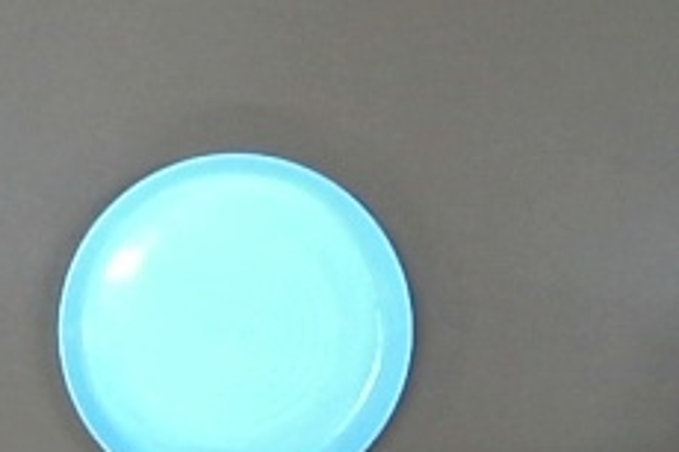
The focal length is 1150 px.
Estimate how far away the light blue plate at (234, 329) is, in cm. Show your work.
True size ≈ 18.9 cm
Edge pixels: (57, 330), (414, 330)
Size in the image = 414 - 57 = 357 px
Distance from the camera = focal length · true size / size in the image = 1150 · 18.9 / 357 = 60.9 cm
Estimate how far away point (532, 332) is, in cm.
62.3
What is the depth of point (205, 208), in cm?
61.2
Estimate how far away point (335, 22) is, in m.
0.619
